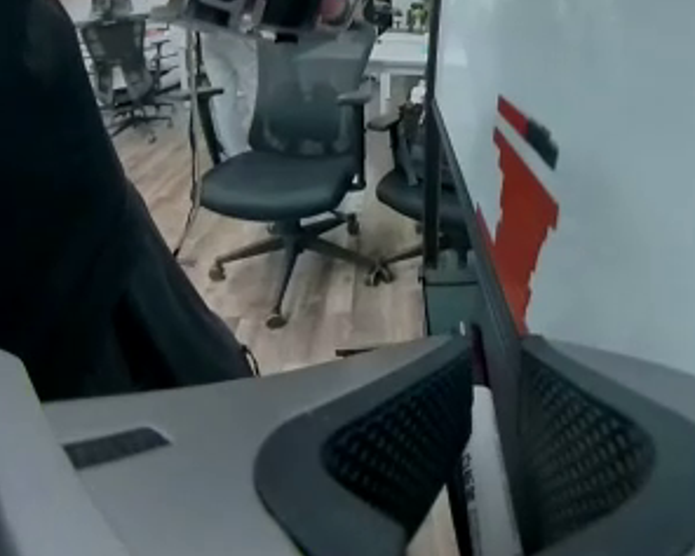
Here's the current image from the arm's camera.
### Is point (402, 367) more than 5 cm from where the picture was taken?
Yes

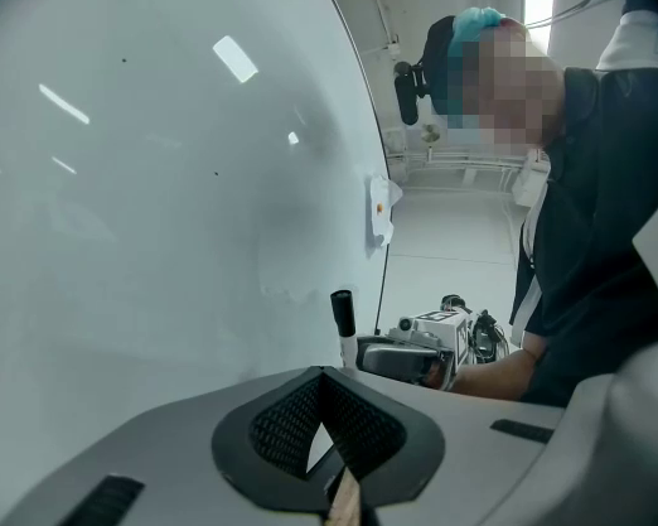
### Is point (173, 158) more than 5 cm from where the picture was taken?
Yes

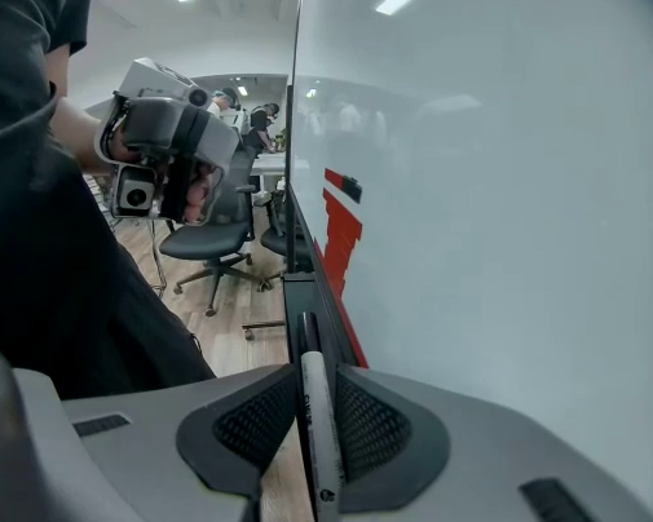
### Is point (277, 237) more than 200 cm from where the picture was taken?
No

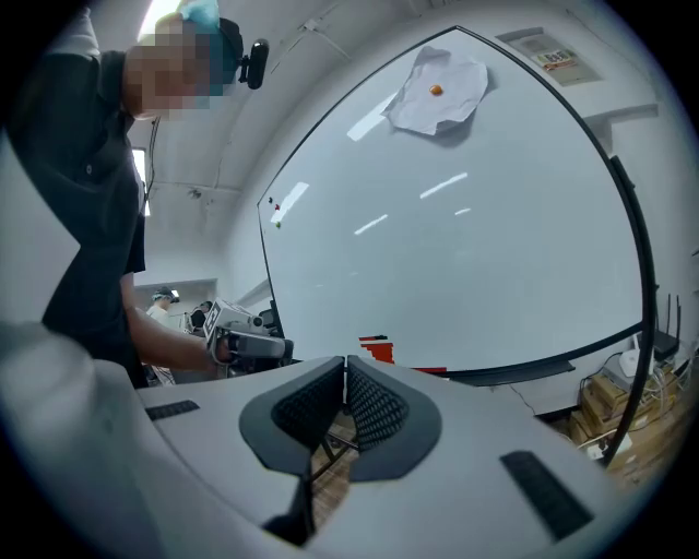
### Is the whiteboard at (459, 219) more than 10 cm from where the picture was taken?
Yes

